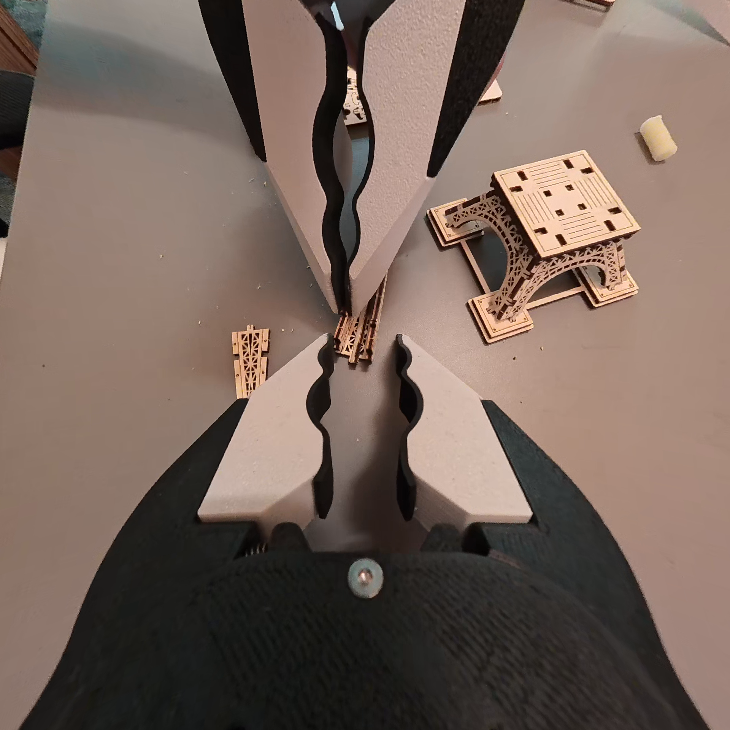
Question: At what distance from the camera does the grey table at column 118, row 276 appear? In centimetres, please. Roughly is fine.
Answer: 17 centimeters

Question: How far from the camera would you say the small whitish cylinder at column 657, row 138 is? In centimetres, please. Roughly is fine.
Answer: 18 centimeters

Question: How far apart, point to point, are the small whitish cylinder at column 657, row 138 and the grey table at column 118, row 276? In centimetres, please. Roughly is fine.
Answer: 32 centimeters

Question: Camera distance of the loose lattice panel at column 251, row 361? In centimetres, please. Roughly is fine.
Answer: 15 centimeters

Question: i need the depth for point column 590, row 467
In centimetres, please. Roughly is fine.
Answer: 14 centimeters

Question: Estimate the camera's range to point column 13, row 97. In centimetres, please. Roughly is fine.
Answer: 26 centimeters

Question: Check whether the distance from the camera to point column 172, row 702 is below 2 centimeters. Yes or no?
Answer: no

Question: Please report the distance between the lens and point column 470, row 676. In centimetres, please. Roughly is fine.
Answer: 4 centimeters

